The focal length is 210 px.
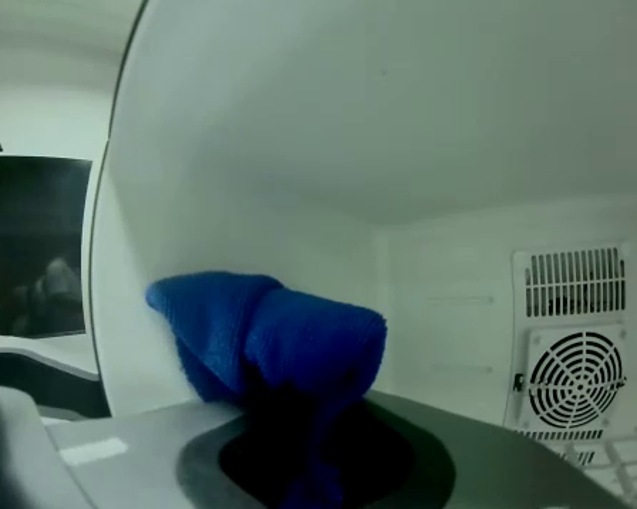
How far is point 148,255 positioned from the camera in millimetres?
70

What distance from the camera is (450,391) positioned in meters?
0.15

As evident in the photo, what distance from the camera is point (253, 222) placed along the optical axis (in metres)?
0.11

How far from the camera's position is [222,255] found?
9.4cm

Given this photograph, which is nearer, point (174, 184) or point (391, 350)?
point (174, 184)

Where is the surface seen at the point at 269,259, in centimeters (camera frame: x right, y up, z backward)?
(-2.6, -0.2, -11.3)

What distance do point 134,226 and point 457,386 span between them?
237 millimetres

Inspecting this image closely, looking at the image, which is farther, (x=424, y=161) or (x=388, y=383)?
(x=388, y=383)

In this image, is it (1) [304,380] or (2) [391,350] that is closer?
(1) [304,380]

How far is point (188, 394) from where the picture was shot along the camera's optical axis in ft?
0.28

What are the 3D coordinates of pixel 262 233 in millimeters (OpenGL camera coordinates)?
(-29, 11, -111)

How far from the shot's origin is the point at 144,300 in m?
0.07

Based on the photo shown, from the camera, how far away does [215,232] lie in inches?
3.63

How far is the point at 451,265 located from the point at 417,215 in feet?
0.17

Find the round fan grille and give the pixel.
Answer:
(577, 376)

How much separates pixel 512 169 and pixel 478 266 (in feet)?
0.28

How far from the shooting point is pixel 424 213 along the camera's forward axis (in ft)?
0.53

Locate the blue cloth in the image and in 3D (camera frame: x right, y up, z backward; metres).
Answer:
(275, 334), at (-0.018, -0.032, -0.082)

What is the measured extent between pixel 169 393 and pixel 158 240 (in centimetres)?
6.0
